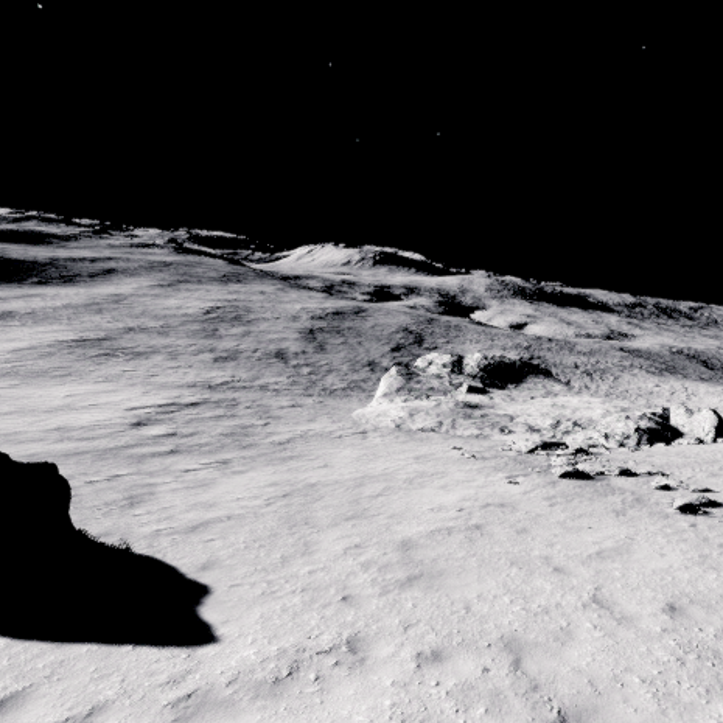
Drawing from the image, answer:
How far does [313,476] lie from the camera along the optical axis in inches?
714

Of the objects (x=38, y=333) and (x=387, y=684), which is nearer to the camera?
(x=387, y=684)

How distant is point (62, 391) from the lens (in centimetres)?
3713

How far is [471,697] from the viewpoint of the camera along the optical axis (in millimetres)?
6193

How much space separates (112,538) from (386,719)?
846 cm

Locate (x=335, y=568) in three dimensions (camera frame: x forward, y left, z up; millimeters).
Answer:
(10157, 472, -3963)

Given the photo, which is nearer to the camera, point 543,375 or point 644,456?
point 644,456

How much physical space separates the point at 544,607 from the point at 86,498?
12820 millimetres

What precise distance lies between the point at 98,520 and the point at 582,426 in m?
27.0

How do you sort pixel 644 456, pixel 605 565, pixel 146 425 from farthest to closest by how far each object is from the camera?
pixel 146 425 → pixel 644 456 → pixel 605 565

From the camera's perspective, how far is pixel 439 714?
19.5 ft

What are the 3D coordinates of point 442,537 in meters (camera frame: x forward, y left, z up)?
(11.80, -1.89, -3.99)

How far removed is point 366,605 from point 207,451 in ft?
49.3

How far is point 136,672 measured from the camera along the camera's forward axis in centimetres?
700

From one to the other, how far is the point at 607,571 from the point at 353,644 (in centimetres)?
527

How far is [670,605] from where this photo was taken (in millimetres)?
8240

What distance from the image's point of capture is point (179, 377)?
1850 inches

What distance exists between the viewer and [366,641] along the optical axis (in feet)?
24.7

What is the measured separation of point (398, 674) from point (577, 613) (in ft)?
10.6

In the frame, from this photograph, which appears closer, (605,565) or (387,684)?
(387,684)

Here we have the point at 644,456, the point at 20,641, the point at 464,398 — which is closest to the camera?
the point at 20,641

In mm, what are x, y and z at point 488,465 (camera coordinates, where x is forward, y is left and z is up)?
(20624, -5264, -4219)

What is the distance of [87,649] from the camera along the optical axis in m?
7.58
